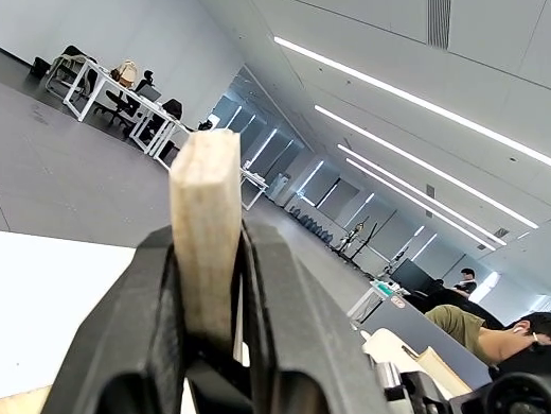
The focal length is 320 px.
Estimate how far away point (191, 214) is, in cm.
6.8
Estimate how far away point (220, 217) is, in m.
0.069
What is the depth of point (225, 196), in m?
0.068
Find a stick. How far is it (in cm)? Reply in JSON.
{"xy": [205, 169], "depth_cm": 6.8}
